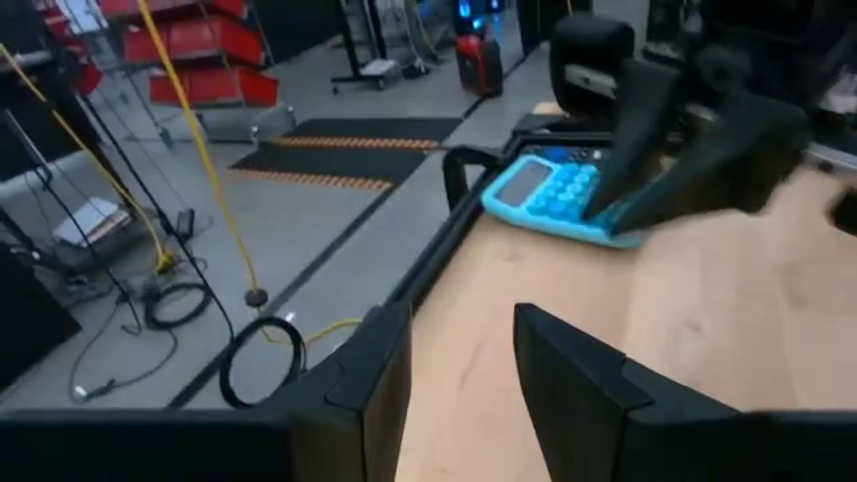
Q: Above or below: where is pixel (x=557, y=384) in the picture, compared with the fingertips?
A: below
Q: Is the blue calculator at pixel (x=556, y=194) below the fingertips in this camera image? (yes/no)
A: no
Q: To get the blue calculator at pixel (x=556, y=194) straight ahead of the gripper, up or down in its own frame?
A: down
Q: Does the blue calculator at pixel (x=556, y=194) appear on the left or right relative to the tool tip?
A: right
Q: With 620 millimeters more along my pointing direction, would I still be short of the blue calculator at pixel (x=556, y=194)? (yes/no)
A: no
